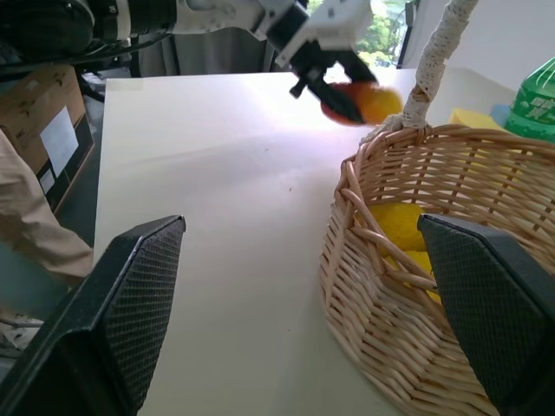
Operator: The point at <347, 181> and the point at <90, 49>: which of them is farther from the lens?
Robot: The point at <90, 49>
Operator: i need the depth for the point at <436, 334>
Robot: 15.2cm
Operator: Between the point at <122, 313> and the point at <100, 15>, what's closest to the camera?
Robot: The point at <122, 313>
